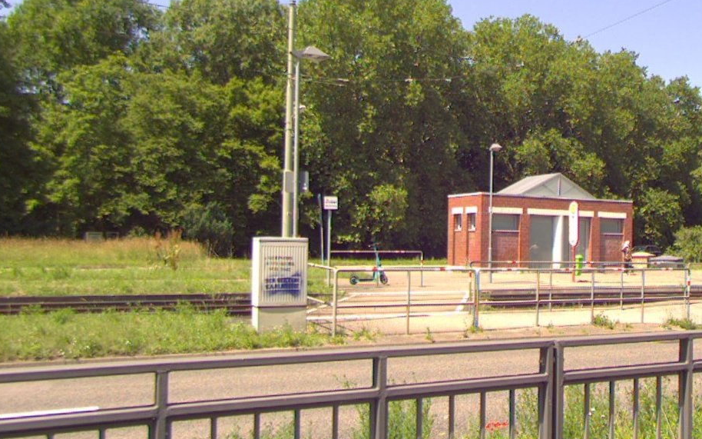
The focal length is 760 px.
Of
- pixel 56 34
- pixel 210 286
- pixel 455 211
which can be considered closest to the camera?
pixel 210 286

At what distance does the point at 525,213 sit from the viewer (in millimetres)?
32763

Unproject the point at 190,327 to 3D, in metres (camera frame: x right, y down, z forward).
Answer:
(-2.22, 1.48, 11.25)

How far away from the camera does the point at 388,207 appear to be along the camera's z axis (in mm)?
52732

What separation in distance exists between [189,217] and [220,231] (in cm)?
219

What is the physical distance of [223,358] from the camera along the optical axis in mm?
10202

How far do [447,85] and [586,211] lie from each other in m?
32.5

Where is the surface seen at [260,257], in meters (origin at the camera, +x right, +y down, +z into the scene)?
(-1.28, 0.53, 11.47)

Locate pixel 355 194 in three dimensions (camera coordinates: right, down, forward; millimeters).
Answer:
(419, -1708, 54743)

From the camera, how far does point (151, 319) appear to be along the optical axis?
1188 centimetres

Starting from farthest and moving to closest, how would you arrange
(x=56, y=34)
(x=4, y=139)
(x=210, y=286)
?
(x=56, y=34), (x=4, y=139), (x=210, y=286)

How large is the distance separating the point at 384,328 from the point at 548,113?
6075cm

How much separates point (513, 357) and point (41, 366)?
5.82m

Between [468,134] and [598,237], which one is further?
[468,134]

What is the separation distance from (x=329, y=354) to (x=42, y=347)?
11.4 feet

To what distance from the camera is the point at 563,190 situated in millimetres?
33575

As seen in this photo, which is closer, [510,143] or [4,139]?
[4,139]

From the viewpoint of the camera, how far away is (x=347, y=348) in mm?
11211

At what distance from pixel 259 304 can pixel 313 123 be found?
4282 centimetres

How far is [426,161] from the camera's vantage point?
5842cm

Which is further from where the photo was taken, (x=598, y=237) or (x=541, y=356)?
(x=598, y=237)

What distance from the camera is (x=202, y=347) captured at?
10466 millimetres

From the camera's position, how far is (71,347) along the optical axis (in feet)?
33.0
